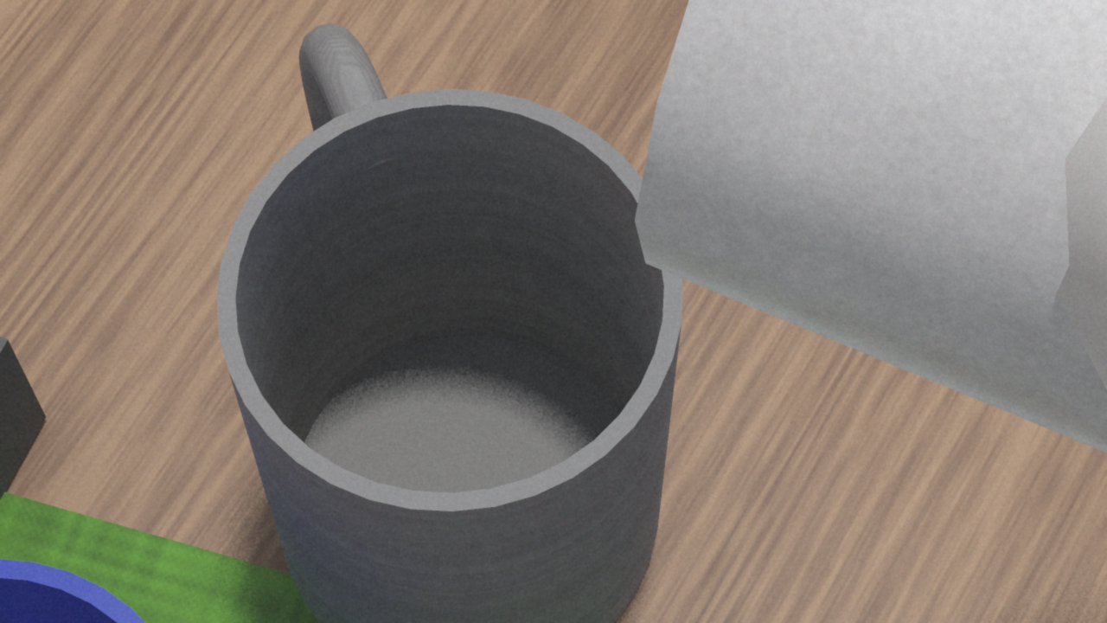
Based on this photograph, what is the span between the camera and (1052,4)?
19.6cm

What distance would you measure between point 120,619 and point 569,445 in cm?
12.6

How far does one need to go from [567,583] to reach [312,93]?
0.10 meters

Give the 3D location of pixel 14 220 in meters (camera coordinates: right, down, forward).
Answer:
(-0.110, -0.019, 0.501)

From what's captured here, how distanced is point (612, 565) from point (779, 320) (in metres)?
0.08

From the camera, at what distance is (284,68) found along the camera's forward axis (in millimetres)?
516

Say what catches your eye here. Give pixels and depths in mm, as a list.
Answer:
- mug (450, 355): 482 mm

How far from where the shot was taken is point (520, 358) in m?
0.48

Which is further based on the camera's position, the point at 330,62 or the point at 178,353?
the point at 178,353

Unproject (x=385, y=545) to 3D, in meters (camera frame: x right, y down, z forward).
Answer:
(-0.027, 0.037, 0.390)

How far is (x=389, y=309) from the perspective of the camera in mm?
465

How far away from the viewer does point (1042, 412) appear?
0.23 m

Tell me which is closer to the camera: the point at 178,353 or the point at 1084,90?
the point at 1084,90

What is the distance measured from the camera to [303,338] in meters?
0.45

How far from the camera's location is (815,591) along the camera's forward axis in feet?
1.53

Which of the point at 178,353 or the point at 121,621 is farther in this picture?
the point at 178,353

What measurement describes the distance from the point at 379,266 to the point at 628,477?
3.00 inches

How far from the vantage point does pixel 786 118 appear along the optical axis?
0.673ft
